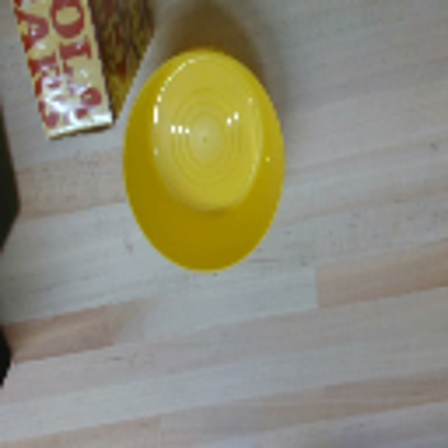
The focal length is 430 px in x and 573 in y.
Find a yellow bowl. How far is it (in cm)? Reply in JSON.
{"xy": [204, 155], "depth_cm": 33.5}
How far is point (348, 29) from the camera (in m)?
0.304
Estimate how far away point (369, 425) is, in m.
0.444
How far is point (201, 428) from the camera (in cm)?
44.1
